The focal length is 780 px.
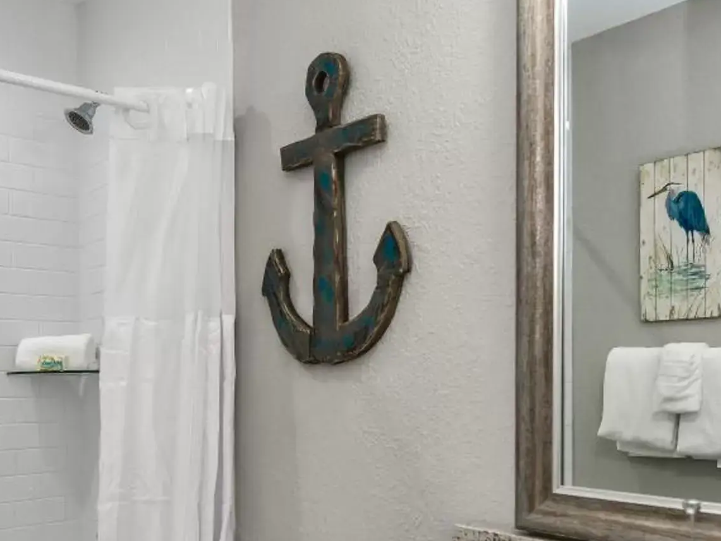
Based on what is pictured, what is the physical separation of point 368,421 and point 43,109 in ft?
5.39

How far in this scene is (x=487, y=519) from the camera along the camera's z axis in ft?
4.20

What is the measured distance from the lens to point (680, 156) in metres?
1.16

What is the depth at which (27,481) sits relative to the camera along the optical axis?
2308mm

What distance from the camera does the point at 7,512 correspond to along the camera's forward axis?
2.25 metres

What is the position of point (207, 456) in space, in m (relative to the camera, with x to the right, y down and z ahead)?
(-0.36, 0.44, 1.75)

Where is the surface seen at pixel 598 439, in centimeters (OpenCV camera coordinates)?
(35, 26, 117)

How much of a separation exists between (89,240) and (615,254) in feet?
5.93

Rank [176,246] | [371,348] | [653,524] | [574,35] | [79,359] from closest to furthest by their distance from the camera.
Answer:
[653,524]
[574,35]
[371,348]
[176,246]
[79,359]

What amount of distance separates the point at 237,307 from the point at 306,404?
35cm

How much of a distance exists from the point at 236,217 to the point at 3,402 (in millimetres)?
1022

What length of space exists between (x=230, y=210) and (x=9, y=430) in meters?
1.07

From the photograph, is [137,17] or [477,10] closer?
[477,10]

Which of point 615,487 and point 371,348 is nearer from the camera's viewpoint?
point 615,487

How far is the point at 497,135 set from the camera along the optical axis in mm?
1368

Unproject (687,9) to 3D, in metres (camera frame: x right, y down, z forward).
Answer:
(0.44, -0.34, 1.19)

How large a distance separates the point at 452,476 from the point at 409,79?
73 cm

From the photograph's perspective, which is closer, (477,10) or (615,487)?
(615,487)

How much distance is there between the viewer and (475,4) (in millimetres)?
1435

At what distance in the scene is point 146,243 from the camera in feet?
5.92

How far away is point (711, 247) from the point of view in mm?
1112

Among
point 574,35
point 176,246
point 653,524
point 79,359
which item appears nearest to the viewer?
point 653,524

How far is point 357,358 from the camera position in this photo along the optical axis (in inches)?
61.0
